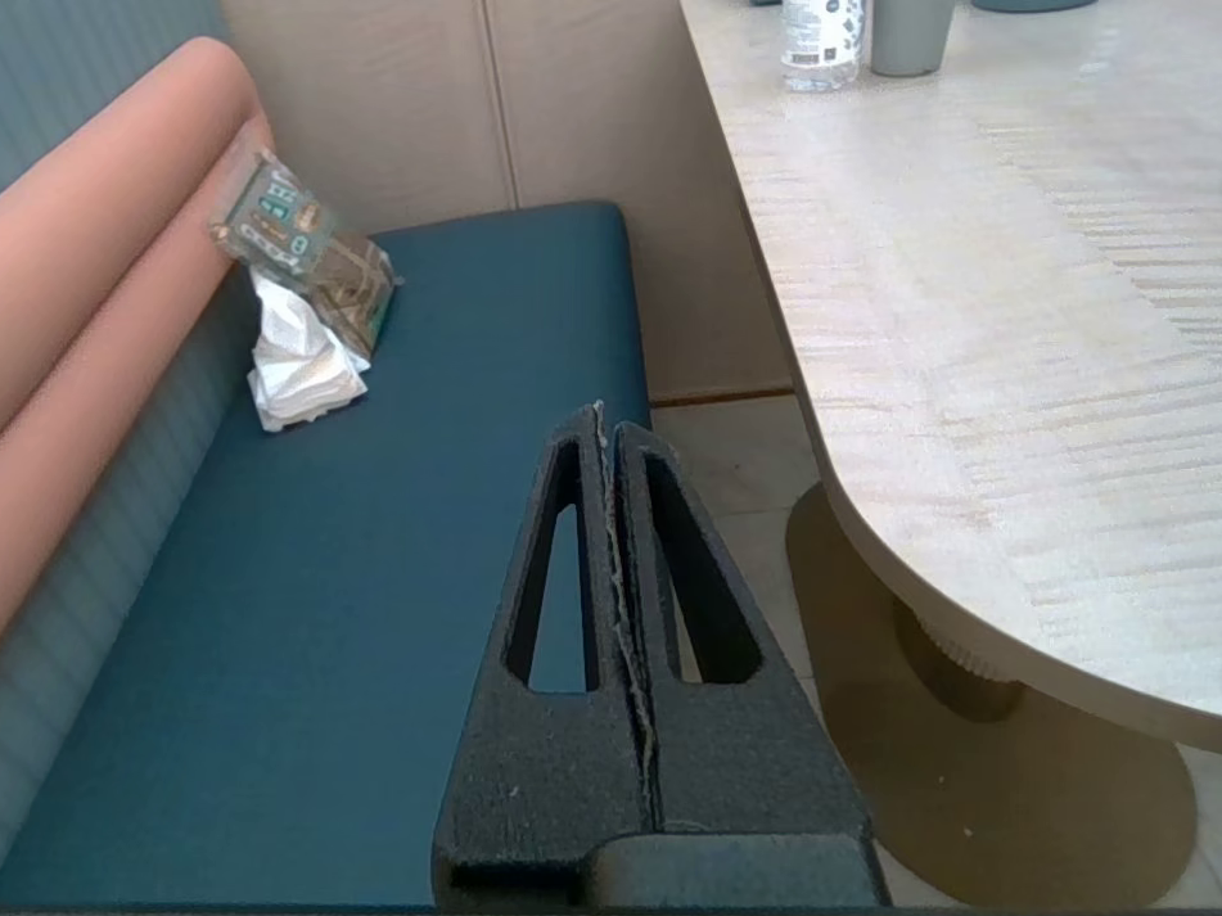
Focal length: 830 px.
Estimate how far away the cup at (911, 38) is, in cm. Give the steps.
True size ~ 6.3 cm
Edge pixels: (871, 38), (946, 38)
Size in the image = 946 - 871 = 75 px
Distance from the camera = focal length * true size / size in the image = 830 * 6.3 / 75 = 69.7 cm
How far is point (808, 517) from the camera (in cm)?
135.7
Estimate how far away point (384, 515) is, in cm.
89.2
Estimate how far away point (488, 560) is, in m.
0.816
